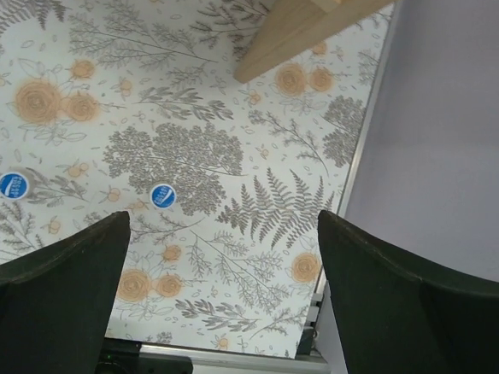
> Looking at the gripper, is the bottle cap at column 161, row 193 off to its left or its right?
left
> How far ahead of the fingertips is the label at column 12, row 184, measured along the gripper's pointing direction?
12.0 centimeters
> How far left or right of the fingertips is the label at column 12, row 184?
20.8 centimeters left
